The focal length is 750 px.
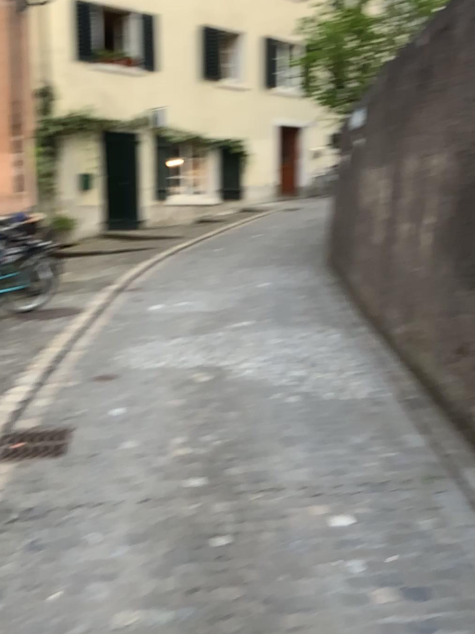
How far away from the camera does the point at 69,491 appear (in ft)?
12.0

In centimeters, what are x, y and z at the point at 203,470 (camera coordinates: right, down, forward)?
(-17, 77, 386)

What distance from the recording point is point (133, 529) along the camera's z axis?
3.25 m

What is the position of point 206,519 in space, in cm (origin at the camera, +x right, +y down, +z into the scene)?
(-13, 88, 333)

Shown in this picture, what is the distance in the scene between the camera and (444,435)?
4.12 metres

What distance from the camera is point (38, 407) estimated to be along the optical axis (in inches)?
195

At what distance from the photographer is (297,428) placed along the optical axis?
442 cm

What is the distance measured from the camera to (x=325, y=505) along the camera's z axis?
11.3 feet

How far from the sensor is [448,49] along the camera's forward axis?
480 centimetres

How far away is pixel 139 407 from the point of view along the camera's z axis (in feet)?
16.0

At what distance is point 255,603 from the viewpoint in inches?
106

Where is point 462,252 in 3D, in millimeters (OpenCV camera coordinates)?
(1261, -359, 4186)
